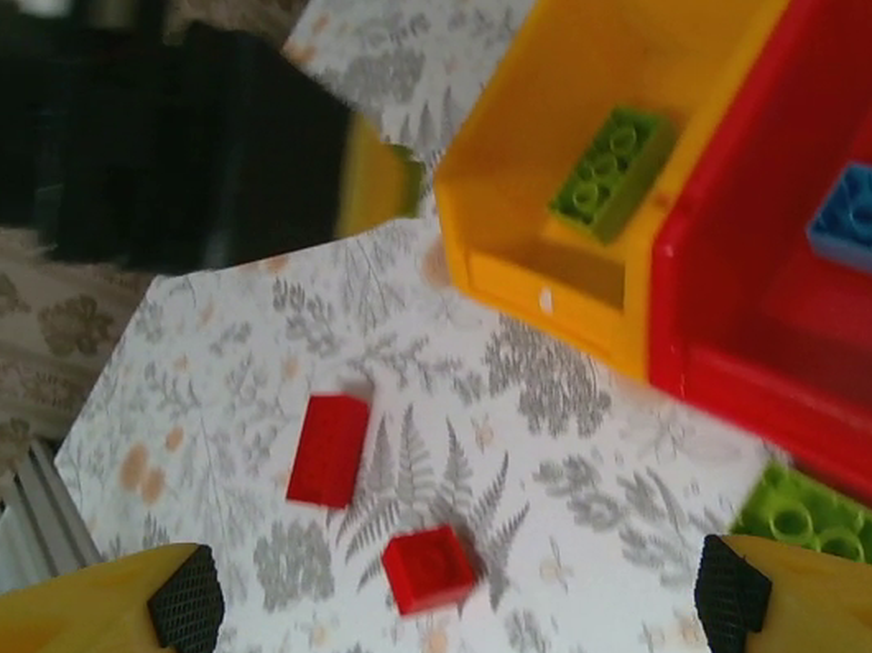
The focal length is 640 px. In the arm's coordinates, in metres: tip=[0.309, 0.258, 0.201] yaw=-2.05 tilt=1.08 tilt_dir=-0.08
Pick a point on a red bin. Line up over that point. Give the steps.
Red bin: at (742, 375)
Where the gripper would land: (764, 628)
Offset right in the picture ≈ 0.021 m, ignoring height (the point only appears left of the landing spot because of the viewpoint)
Offset up in the picture ≈ 0.074 m
Picture right, in the arm's axes = (cos(yaw), sin(yaw)) = (cos(-2.05), sin(-2.05)) = (-0.461, -0.887)
Picture up, in the arm's axes = (-sin(yaw), cos(yaw)) = (0.887, -0.461)
Move = offset right × picture right + offset up × picture up = 0.021 × (-0.461, -0.887) + 0.074 × (0.887, -0.461) = (0.056, -0.053) m
New position = tip + move = (0.309, 0.258) + (0.056, -0.053) = (0.365, 0.205) m
Distance to move = √(0.056² + (-0.053)²) = 0.077 m
Lined up before moving (within 0.02 m)? 0.077 ≥ 0.02, so no
